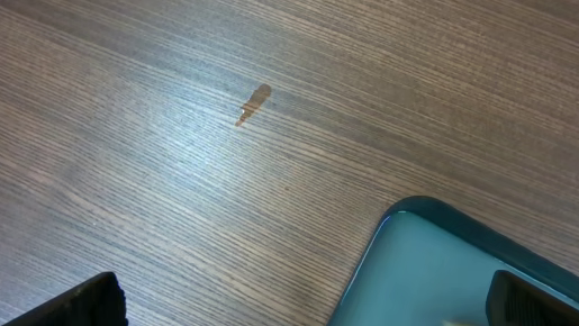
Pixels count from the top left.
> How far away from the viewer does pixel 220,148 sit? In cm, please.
25.4
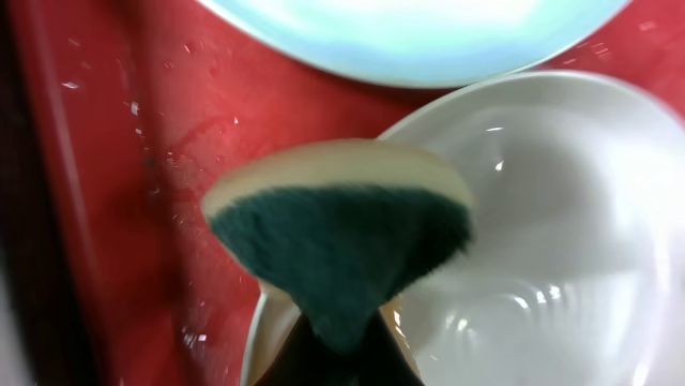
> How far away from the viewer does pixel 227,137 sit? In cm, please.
9.8
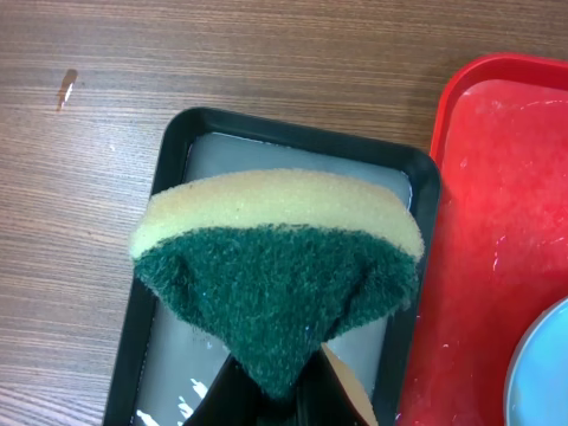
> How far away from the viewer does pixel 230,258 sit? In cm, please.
6.2
